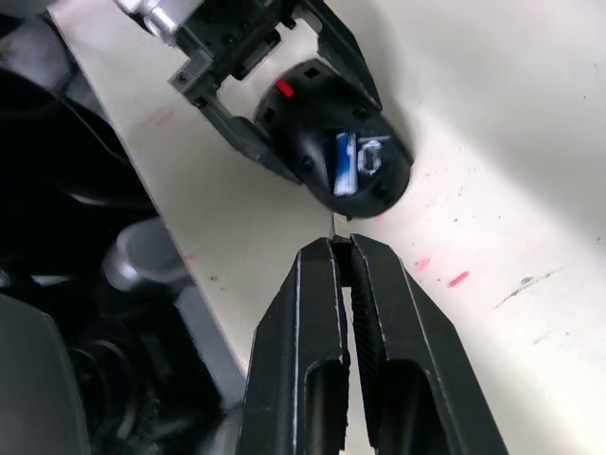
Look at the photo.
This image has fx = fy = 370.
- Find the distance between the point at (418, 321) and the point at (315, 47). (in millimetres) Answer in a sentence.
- From the point at (418, 321) to the point at (315, 47) it is 225 mm.
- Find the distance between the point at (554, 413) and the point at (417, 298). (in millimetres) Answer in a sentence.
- From the point at (554, 413) to the point at (417, 298) it is 155 mm.
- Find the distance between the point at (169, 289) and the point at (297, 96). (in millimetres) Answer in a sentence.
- From the point at (169, 289) to the point at (297, 96) it is 285 mm.
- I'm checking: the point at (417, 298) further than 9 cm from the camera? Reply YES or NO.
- NO
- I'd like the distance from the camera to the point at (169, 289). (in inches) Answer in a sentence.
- The camera sees the point at (169, 289) at a depth of 16.1 in.
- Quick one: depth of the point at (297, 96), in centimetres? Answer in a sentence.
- In this image, the depth of the point at (297, 96) is roughly 21.1 cm.
